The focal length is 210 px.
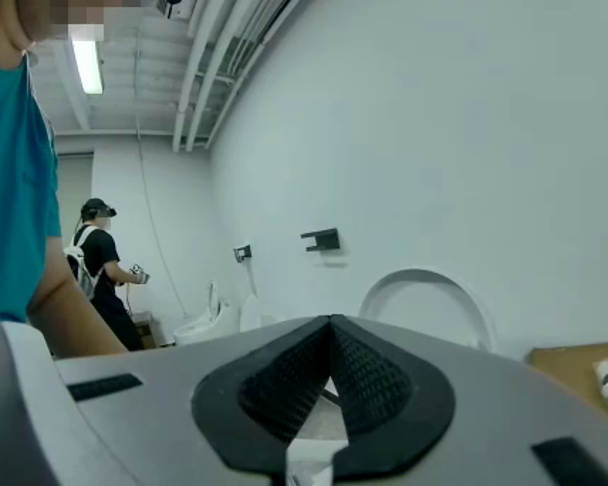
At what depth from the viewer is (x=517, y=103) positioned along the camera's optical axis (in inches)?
12.55

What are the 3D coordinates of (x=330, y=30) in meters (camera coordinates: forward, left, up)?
(0.754, -0.101, 1.043)

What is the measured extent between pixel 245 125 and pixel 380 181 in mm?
1426

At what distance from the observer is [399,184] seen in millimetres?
670

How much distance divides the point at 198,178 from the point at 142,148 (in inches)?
33.13

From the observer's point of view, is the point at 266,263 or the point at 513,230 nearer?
the point at 513,230

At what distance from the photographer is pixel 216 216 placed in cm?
267.0

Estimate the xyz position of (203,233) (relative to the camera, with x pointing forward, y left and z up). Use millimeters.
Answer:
(2592, 1241, 92)

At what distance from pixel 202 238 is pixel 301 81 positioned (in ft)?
7.137

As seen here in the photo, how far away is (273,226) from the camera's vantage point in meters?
1.459

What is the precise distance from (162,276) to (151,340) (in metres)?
0.740

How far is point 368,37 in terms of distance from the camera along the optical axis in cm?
61.2

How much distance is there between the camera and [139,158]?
7.474ft

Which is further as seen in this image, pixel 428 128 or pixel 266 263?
pixel 266 263

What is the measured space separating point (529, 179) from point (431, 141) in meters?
0.308

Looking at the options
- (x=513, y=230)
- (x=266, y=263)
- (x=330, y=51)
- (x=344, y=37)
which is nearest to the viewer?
(x=513, y=230)

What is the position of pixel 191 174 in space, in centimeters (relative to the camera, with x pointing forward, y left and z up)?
(257.6, 148.5, 85.0)

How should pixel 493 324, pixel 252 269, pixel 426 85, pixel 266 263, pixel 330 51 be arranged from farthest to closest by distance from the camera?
pixel 252 269
pixel 266 263
pixel 330 51
pixel 426 85
pixel 493 324

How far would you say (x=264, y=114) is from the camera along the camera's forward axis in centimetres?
135.1

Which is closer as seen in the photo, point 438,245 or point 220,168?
point 438,245

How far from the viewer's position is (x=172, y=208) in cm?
245.2

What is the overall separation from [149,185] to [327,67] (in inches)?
99.34

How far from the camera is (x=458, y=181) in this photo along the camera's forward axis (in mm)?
511
